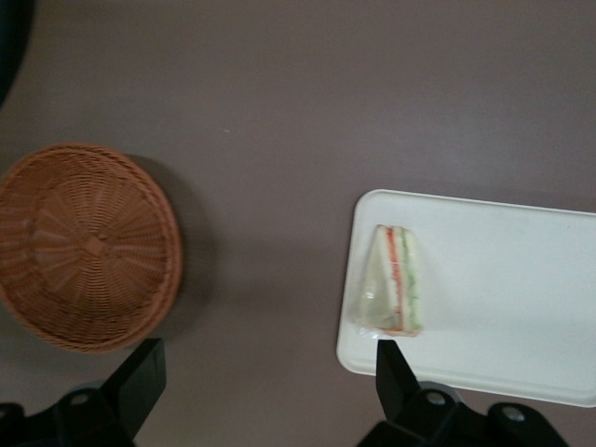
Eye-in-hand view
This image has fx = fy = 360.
Determine the distance from point (177, 124) to point (564, 375). (in cm) Tell me briefly.
Just about 64.2 cm.
Looking at this photo, what's the depth of point (302, 273) (cm)? Tell me briefly.
The camera is 51.8 cm from point (302, 273).
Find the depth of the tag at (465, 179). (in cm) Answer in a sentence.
I'd need a view that shows the tag, and this one doesn't.
Guess how far the basket at (85, 246) is from the lens. (in cm) Tell me briefly.
Around 53.0 cm.
Where in the image do you see a sandwich, and how far from the camera (in cm)?
(393, 291), 49.8 cm
